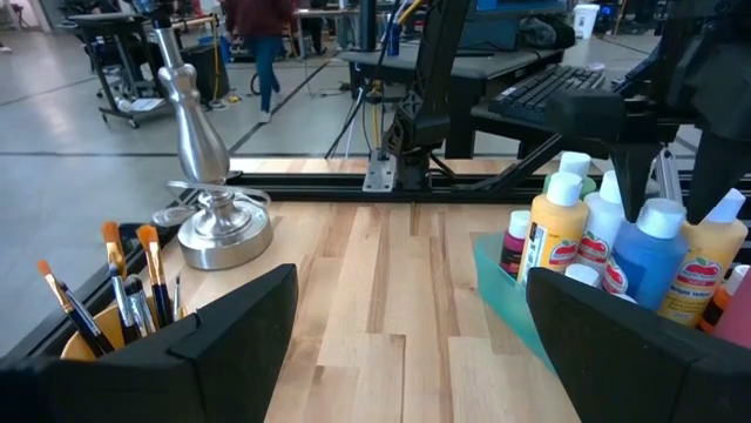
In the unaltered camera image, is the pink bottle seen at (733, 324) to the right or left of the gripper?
Right
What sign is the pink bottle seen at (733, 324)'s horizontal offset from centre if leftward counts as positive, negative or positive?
Negative
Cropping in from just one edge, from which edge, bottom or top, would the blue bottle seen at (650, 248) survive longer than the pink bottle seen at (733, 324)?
Bottom
